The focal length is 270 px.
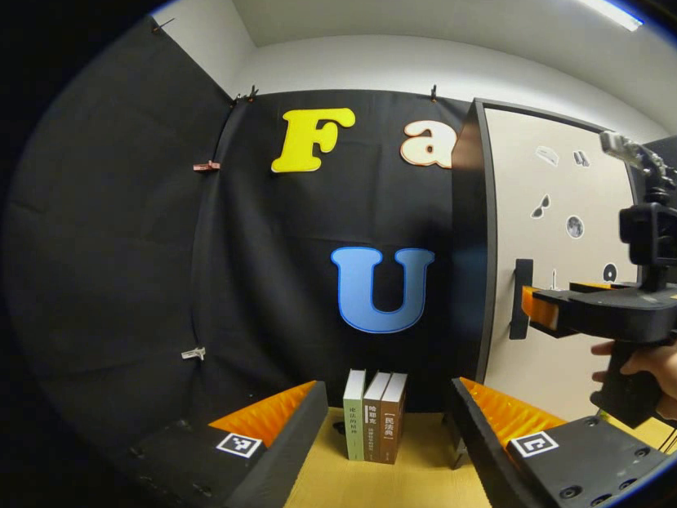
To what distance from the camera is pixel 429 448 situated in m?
0.51

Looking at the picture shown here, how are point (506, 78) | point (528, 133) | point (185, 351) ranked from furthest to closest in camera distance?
point (506, 78) > point (185, 351) > point (528, 133)

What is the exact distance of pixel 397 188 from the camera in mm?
839

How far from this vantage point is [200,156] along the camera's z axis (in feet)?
2.50

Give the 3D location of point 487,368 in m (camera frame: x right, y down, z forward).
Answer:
(0.252, 0.230, 0.359)

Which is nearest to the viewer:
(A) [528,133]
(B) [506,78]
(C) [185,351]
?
(A) [528,133]

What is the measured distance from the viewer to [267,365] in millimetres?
814

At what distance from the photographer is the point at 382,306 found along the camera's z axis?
81.0 centimetres

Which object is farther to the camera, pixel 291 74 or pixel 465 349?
pixel 291 74

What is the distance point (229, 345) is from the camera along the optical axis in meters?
0.80

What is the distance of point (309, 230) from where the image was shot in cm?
84.1

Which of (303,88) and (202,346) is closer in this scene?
(202,346)

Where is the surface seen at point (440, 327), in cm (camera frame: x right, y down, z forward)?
(32.5, 27.5, 76.9)

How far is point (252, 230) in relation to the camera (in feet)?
2.70

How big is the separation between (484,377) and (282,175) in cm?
87.2

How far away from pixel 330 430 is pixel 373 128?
3.861ft

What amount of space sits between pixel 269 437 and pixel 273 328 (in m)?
0.78

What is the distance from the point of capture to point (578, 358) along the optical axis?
300 millimetres

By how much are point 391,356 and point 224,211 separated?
0.79m

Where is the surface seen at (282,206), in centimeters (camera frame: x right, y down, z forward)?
(-18.9, -17.9, 84.8)

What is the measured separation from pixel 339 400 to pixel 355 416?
0.37 meters

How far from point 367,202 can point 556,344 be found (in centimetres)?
70.9

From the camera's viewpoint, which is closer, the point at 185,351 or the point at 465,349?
the point at 465,349
